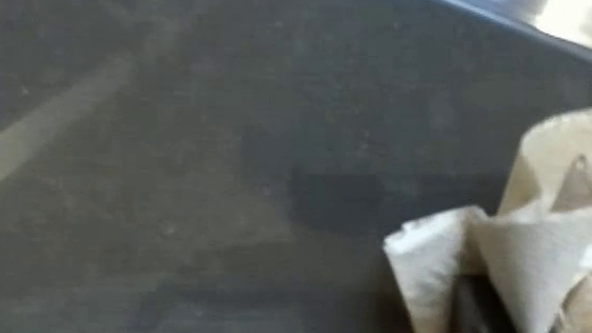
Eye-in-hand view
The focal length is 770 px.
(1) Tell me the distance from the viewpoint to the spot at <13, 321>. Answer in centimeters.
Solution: Approx. 19 cm.
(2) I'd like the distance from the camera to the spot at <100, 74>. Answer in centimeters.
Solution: Approx. 17 cm.
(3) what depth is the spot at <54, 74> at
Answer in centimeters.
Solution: Approx. 17 cm.
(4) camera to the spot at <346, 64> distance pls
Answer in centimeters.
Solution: Approx. 17 cm.
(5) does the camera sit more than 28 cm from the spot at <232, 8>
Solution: Nope.
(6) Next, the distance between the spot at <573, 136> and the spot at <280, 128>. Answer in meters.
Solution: Approx. 0.06 m.
